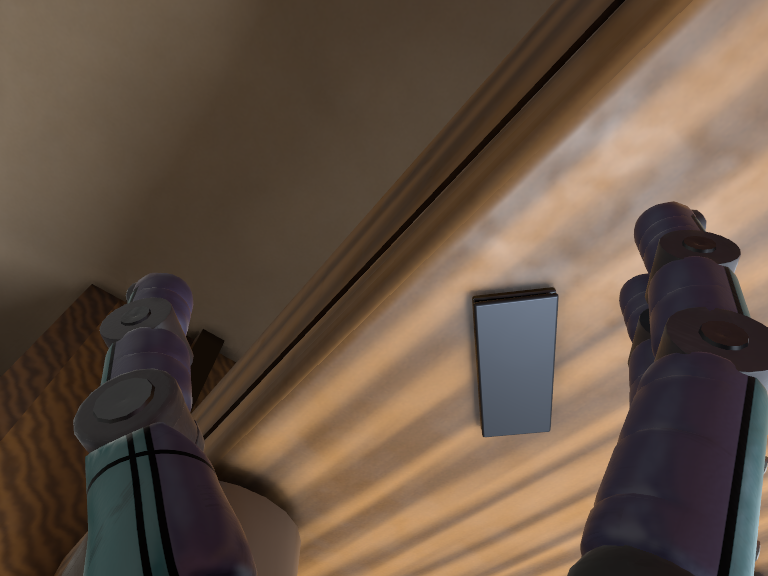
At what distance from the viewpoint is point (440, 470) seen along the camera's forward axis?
15.94 inches

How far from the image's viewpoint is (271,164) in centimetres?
106.2

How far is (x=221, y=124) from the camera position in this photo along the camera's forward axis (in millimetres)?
1014

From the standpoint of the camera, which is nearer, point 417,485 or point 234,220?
point 417,485

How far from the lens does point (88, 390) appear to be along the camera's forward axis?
107.7 centimetres

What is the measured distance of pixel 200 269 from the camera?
1229 mm

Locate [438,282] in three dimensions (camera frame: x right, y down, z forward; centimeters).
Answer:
(3.4, -0.3, 29.4)

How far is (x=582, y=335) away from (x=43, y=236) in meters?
1.335

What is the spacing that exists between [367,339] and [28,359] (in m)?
1.061

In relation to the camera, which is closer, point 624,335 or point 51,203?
point 624,335

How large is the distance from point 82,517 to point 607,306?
3.442 feet

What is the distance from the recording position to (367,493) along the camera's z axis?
1.403ft

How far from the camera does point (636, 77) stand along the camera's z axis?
0.224m

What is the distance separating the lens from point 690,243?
0.071 metres

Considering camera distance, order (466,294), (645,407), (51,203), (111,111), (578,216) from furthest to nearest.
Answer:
(51,203) → (111,111) → (466,294) → (578,216) → (645,407)

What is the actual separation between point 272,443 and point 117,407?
13.85 inches

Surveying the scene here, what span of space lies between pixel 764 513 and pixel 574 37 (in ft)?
1.478

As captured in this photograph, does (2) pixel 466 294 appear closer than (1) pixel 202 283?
Yes

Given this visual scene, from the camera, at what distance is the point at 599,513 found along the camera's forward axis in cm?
4.1

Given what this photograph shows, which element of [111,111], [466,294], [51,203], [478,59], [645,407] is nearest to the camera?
[645,407]

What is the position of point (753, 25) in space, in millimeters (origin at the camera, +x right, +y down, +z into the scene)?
(166, -118, 211)

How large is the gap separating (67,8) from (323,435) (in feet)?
3.297

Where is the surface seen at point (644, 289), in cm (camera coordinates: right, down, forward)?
(5.0, 0.0, 8.9)
